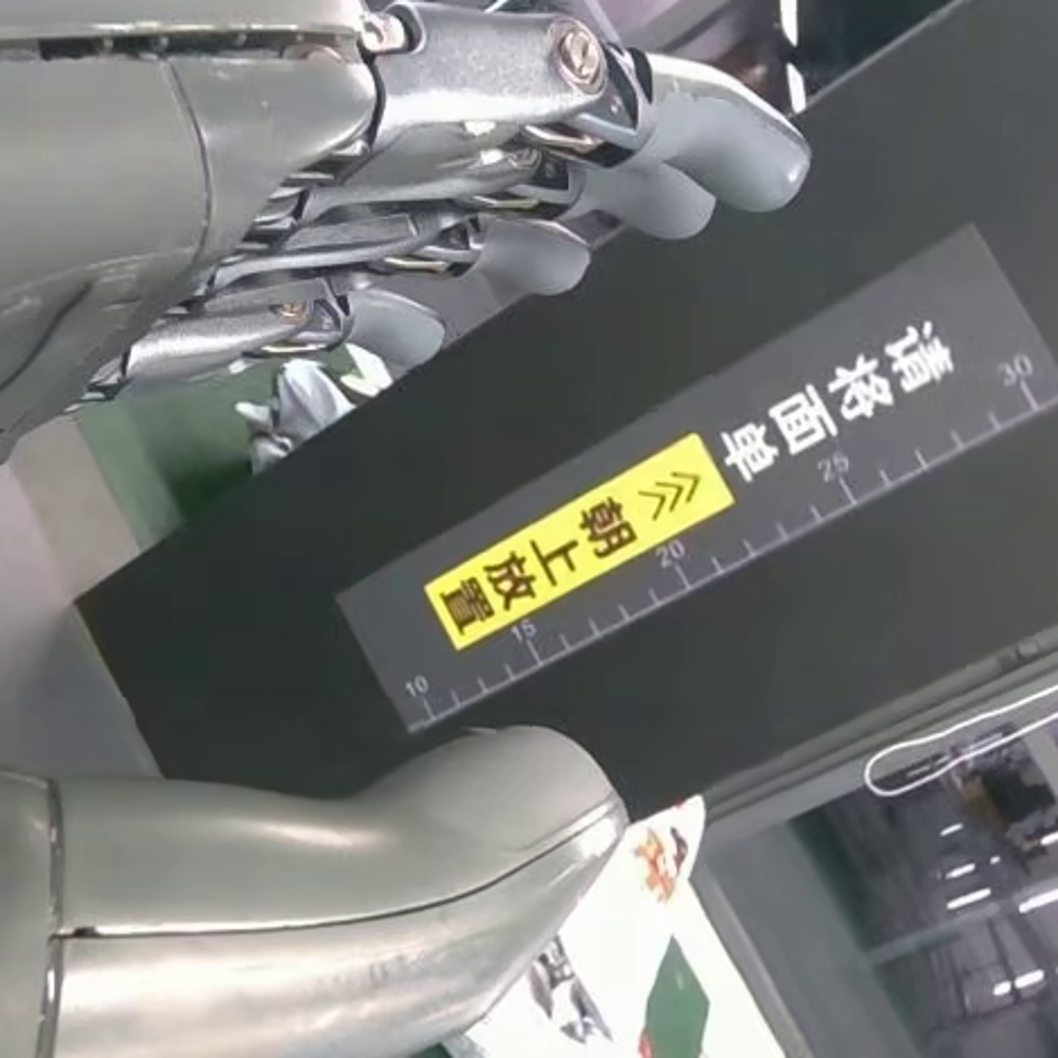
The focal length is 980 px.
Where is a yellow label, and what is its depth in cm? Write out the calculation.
Position in the image: (664, 495)
Edge pixels: (441, 620), (715, 467)
Span in pixels = √((715 − 441)² + (620 − 467)²) = 314 px
Real span ≈ 9.7 cm
Distance from the camera = focal length × real span / span in pixels = 980 × 9.7 / 314 = 30.3 cm
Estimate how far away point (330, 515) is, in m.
0.316
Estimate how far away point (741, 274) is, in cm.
26.7
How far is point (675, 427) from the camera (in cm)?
27.7
